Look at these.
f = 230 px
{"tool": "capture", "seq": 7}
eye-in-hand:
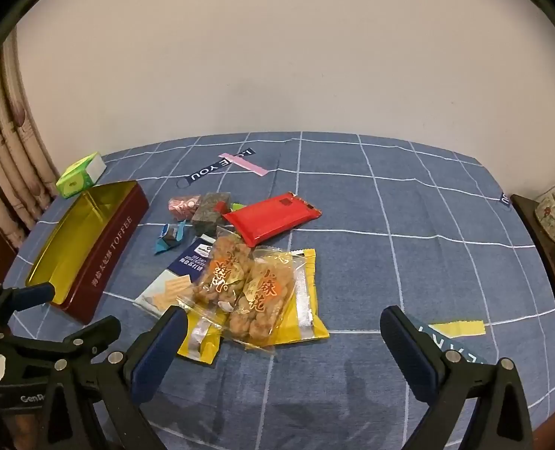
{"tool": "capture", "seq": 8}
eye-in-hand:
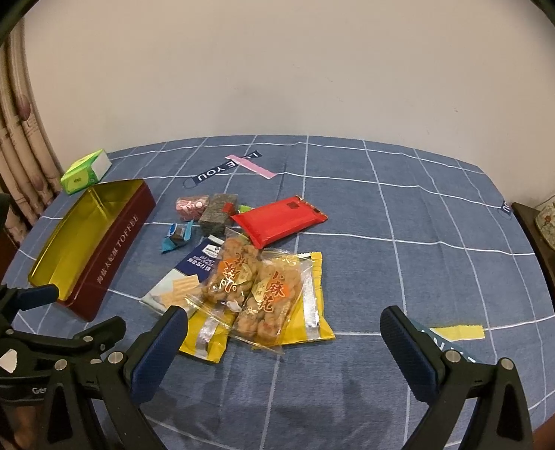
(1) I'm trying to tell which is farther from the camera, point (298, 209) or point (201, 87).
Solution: Point (201, 87).
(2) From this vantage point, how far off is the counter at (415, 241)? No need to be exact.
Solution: 26 cm.
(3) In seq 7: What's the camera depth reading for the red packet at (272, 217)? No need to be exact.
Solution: 27 cm.
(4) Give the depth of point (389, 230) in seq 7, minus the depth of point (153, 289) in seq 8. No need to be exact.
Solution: 7 cm.
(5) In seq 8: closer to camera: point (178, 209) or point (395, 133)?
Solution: Point (178, 209).
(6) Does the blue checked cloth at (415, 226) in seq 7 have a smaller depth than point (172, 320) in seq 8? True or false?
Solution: False.
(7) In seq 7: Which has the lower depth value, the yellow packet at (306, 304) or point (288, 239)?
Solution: The yellow packet at (306, 304).
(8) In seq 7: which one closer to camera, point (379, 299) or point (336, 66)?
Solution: Point (379, 299).
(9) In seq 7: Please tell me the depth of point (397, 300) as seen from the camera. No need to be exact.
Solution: 20 cm.
